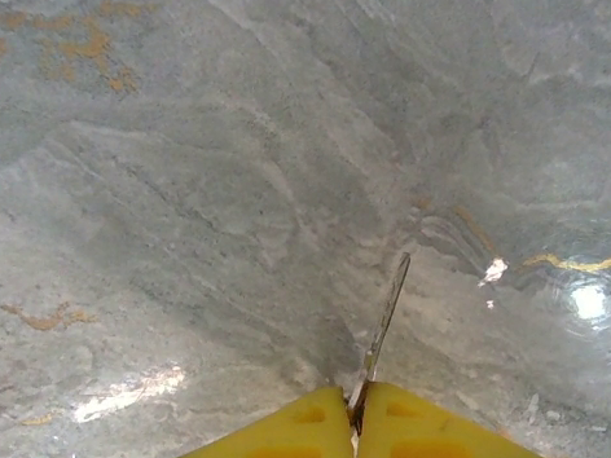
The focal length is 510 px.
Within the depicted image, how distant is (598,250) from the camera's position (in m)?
0.09

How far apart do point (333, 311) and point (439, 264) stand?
2.1cm

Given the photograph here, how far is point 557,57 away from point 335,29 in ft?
0.12

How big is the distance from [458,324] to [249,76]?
59 mm

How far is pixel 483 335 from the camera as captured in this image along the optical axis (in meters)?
0.10

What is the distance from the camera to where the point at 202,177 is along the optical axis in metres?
0.09

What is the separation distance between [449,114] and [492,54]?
0.01 m

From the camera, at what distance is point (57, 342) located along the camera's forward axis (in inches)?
3.83

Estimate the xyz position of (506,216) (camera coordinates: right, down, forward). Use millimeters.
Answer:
(37, -2, 89)

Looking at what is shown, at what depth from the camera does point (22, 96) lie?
0.282 ft

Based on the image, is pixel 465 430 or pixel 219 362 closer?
pixel 465 430

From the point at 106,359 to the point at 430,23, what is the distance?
0.274 feet

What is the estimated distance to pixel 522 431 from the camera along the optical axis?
0.10 metres

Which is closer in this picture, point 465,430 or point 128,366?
point 465,430

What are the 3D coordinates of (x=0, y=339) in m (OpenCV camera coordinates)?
(-0.056, 0.020, 0.097)

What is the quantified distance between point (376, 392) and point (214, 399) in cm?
3.3

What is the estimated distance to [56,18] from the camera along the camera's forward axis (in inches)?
3.25

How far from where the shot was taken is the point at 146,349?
0.10 meters

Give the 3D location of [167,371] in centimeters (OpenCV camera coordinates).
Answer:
(-2.6, 2.7, 9.8)

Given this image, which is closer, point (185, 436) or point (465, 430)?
point (465, 430)

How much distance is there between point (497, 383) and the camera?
0.320ft
